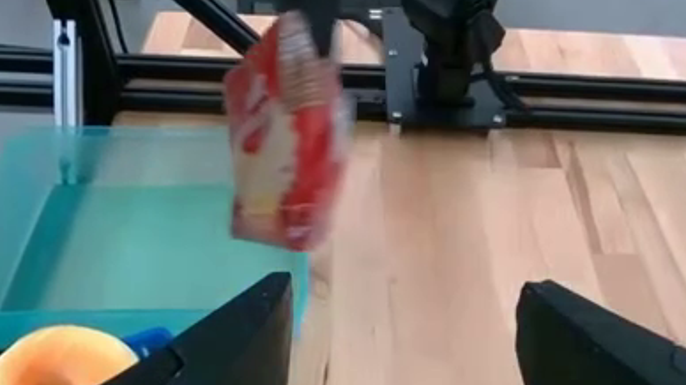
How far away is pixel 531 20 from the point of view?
2.34 metres

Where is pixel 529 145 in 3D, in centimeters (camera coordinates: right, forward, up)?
(20.0, 61.4, 5.0)

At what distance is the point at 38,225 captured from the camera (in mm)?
518

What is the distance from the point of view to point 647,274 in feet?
1.67

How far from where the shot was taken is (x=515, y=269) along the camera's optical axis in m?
0.51

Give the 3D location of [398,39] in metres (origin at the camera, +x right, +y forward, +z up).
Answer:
(0.066, 0.684, 0.181)

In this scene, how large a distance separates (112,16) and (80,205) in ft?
0.66

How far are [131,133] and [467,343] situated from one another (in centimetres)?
34.9

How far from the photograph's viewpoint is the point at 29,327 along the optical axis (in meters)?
0.40

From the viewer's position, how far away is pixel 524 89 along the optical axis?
652 mm

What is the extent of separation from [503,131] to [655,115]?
0.569 feet

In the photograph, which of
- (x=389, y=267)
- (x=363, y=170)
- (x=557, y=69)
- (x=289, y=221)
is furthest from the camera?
(x=557, y=69)

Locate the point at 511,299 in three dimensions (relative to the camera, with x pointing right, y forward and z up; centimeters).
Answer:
(14.4, 48.7, -9.1)

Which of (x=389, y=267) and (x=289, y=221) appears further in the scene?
(x=389, y=267)

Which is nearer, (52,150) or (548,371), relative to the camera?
(548,371)

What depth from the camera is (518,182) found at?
57.8 cm

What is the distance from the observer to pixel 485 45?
540 mm

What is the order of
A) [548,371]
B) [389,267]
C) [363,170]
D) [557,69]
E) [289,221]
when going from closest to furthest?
[548,371] < [289,221] < [389,267] < [363,170] < [557,69]

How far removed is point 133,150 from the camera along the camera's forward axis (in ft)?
1.78

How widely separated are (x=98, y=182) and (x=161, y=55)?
17.4 cm

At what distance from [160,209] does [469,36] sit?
32.9 centimetres

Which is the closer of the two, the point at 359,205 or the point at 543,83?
the point at 359,205

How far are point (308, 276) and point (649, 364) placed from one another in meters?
0.43
